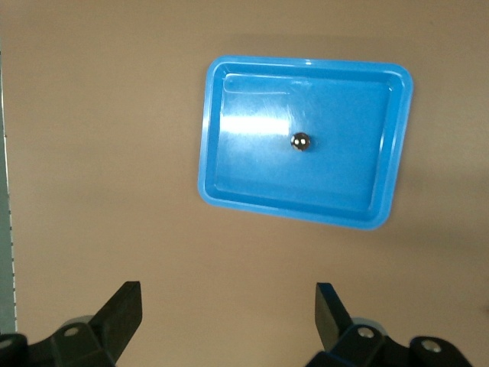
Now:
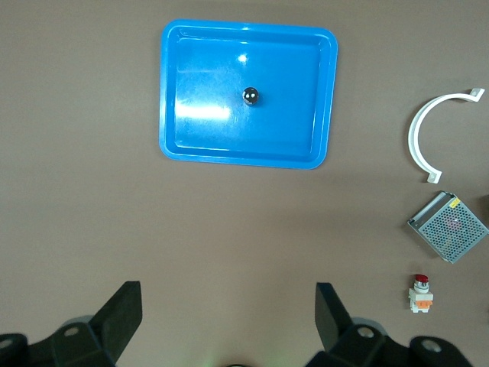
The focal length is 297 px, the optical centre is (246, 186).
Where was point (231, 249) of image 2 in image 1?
[268, 308]
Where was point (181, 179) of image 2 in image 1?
[219, 225]
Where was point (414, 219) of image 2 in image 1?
out of view
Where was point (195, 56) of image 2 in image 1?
[242, 94]
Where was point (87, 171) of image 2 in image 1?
[125, 208]
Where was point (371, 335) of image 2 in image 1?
on the gripper
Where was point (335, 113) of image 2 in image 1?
[405, 164]
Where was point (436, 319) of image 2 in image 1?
out of view
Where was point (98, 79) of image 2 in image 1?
[142, 116]
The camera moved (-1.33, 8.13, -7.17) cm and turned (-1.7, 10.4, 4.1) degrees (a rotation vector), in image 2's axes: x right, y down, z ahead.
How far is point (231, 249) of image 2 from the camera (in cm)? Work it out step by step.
Same point in image 1: (268, 308)
Lens distortion: small
Without the rotation = (268, 308) rotated by (1.7, -10.4, -4.1) degrees = (222, 298)
Shift in y = 298 - 249 = 49 px
Pixels from centre = 298 - 186 = 112 px
Depth = (focal length × move down - pixels from centre × move ahead) / shift = (297 × 8.13 - 112 × (-7.17)) / 49 = (2414.61 - (-803.04)) / 49 = 3217.65 / 49 = 65.7 cm
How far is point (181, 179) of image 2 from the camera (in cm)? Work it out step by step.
Same point in image 1: (219, 225)
Lens distortion: small
Without the rotation = (219, 225) rotated by (1.7, -10.4, -4.1) degrees = (166, 221)
Shift in y = 221 - 179 = 42 px
Pixels from centre = 221 - 186 = 35 px
Depth = (focal length × move down - pixels from centre × move ahead) / shift = (297 × 8.13 - 35 × (-7.17)) / 42 = (2414.61 - (-250.95)) / 42 = 2665.56 / 42 = 63.5 cm
